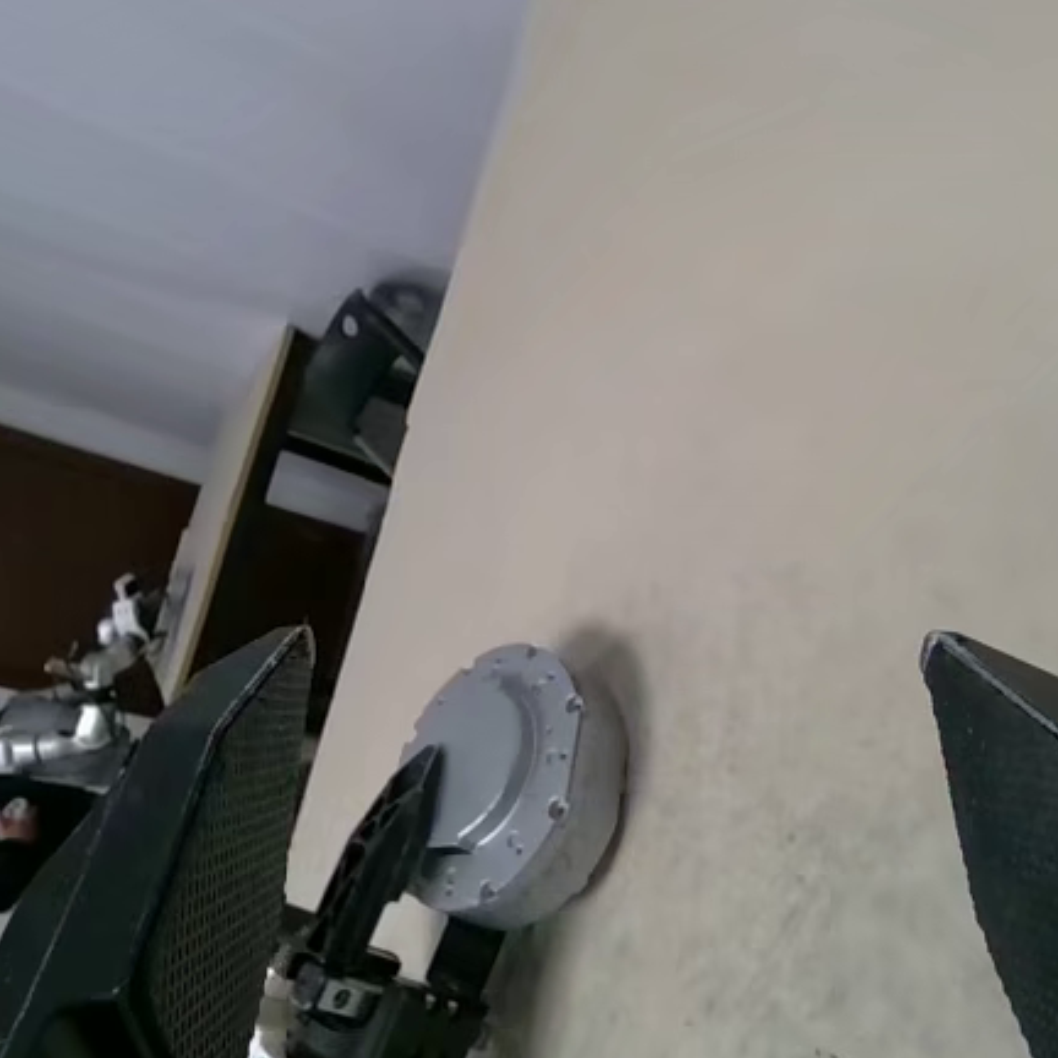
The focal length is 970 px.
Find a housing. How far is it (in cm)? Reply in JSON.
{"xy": [510, 767], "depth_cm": 31.3}
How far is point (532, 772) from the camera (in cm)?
31.3
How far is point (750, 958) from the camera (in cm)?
24.3
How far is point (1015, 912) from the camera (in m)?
0.084
